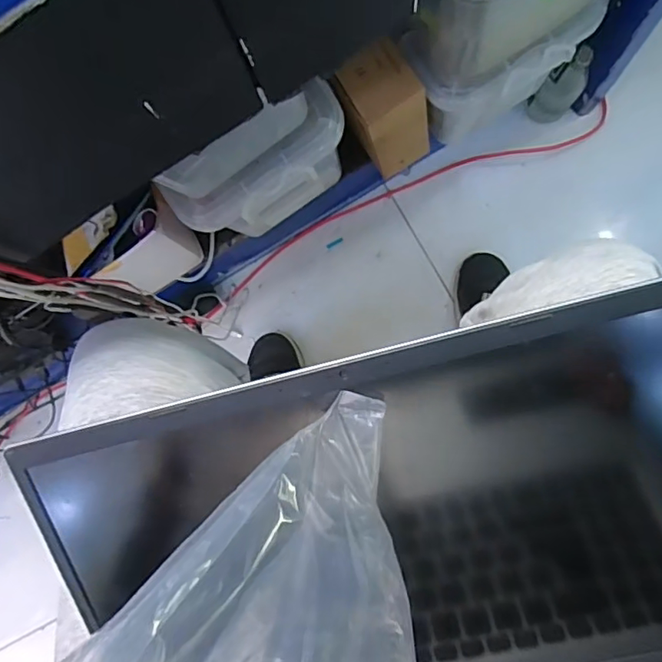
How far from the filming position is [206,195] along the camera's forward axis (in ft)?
2.19

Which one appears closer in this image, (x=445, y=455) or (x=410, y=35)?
(x=445, y=455)

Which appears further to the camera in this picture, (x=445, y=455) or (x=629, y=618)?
(x=445, y=455)

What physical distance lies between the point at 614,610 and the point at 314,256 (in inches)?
30.26

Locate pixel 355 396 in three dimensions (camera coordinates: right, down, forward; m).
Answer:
(0.012, 0.032, 0.268)

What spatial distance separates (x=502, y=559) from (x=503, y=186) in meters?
0.75

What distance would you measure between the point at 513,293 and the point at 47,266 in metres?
0.57

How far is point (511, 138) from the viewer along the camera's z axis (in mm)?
979

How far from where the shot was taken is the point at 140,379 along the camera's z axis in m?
0.40

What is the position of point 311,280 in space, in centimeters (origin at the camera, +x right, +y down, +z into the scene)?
(-3.6, -9.3, 101.6)

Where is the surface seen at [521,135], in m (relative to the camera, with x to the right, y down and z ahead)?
(0.338, -0.348, 0.977)

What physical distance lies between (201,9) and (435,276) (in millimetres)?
712

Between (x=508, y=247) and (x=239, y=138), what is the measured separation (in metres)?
0.53

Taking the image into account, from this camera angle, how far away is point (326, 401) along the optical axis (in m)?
0.27

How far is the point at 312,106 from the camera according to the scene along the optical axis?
0.64m

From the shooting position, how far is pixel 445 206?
0.96m

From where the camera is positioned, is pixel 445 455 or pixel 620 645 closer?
pixel 620 645

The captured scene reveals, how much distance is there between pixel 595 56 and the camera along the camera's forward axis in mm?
784

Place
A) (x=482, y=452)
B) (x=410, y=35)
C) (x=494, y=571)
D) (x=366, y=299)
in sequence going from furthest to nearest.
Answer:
1. (x=366, y=299)
2. (x=410, y=35)
3. (x=482, y=452)
4. (x=494, y=571)

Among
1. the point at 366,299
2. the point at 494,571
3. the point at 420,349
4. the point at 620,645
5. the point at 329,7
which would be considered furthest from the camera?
the point at 366,299

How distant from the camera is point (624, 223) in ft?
3.19

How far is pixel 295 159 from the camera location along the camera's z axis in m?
0.65

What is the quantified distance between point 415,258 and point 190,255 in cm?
38.8
